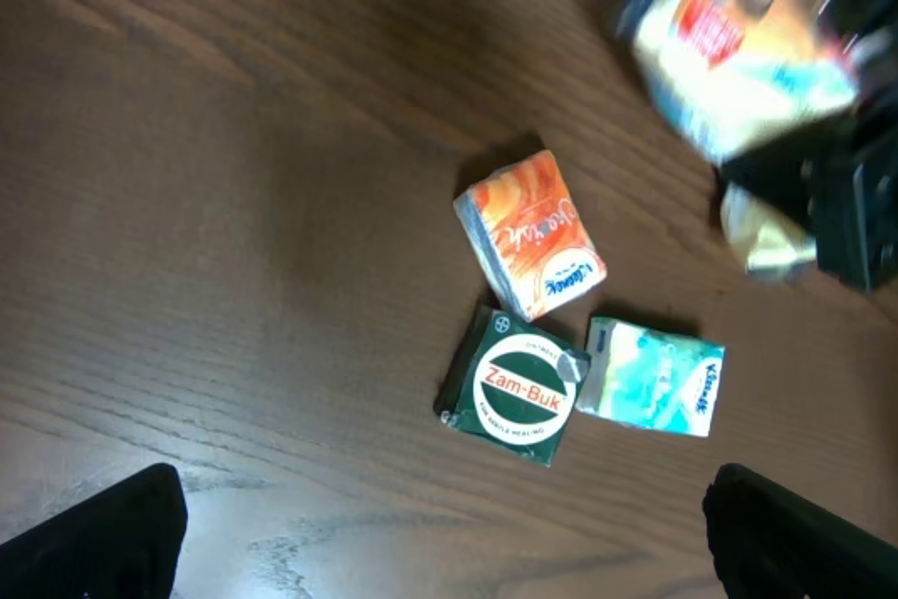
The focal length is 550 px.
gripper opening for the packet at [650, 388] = 0.051 m
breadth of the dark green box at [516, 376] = 0.066 m
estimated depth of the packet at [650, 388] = 0.288 m
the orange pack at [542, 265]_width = 0.054 m
